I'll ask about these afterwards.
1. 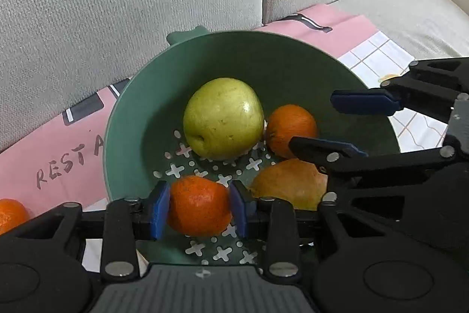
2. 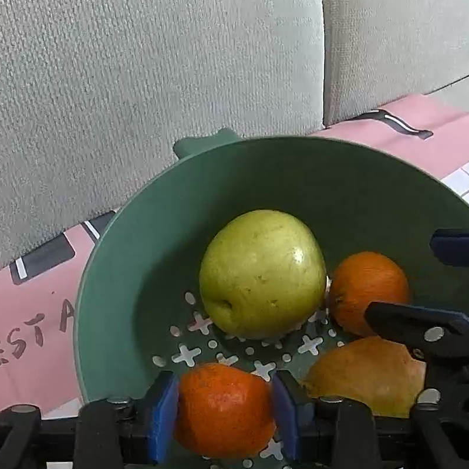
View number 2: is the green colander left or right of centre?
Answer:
left
